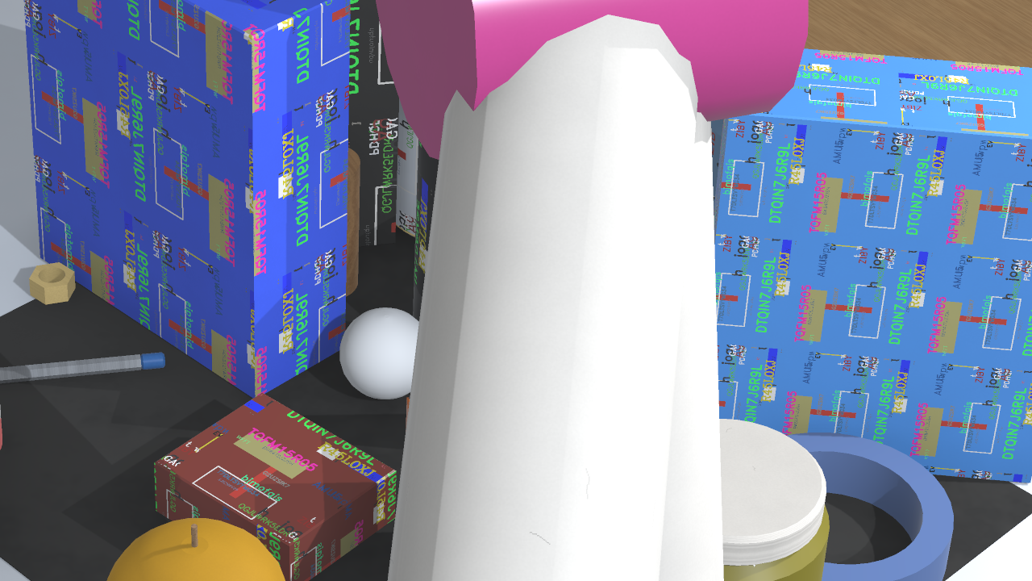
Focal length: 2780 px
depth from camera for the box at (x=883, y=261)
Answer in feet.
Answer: It's 4.0 feet away.
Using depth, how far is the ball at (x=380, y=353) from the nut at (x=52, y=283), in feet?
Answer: About 0.6 feet.
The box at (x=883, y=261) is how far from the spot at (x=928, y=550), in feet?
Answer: My estimate is 0.4 feet.
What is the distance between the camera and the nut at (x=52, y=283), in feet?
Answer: 4.4 feet or so.
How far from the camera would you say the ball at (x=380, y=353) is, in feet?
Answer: It's roughly 4.2 feet from the lens.
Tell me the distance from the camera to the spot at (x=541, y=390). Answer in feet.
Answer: The camera is 2.4 feet from the spot at (x=541, y=390).
